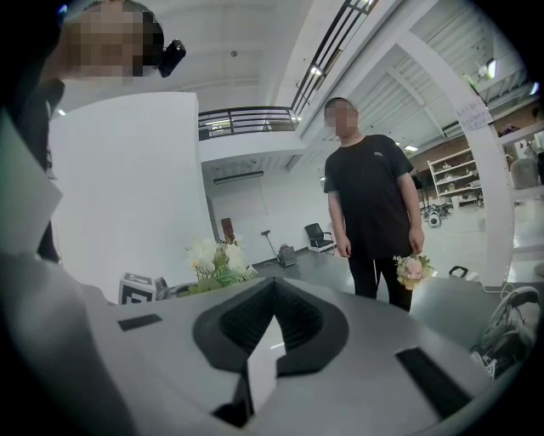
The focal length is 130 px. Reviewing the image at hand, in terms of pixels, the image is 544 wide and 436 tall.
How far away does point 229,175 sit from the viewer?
325.4 centimetres

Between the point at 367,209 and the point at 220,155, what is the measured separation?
91.07 inches

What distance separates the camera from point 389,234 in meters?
0.514

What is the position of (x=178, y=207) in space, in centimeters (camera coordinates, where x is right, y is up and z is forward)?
(-45.6, 3.6, 53.2)

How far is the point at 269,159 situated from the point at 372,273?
310.8 centimetres

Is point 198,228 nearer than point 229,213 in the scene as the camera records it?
Yes

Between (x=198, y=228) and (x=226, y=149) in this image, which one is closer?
(x=198, y=228)

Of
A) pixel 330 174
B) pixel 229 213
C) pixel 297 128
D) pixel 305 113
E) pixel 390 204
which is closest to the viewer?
pixel 390 204

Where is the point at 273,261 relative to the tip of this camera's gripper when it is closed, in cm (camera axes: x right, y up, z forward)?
(0.4, -115.0, 306.0)

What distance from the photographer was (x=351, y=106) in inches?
22.67

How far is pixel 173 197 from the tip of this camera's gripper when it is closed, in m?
0.654

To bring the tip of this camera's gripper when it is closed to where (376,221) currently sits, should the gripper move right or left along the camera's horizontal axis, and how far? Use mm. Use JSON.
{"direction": "right", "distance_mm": 540}

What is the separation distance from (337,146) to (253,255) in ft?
11.480

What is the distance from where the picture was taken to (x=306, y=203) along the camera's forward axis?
3.714m

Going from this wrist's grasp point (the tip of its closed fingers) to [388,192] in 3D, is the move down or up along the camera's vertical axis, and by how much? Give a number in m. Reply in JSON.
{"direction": "up", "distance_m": 0.167}

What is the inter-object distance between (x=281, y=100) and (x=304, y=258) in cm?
506.3

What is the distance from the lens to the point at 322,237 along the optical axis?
3.437 m

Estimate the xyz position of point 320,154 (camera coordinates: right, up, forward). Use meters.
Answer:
(1.384, 1.756, 3.419)

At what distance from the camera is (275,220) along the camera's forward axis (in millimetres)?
3447

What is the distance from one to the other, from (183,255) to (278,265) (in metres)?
2.590

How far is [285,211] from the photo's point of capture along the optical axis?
353.7 centimetres

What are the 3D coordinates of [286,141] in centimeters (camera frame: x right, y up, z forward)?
(25.5, 147.3, 238.1)

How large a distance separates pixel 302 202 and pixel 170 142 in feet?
11.315

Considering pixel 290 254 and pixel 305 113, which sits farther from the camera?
pixel 290 254

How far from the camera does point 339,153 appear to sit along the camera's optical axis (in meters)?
0.722

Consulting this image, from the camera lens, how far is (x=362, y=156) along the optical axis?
1.942 feet

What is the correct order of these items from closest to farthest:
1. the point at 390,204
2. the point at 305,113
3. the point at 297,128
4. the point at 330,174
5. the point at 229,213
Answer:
1. the point at 390,204
2. the point at 330,174
3. the point at 305,113
4. the point at 297,128
5. the point at 229,213
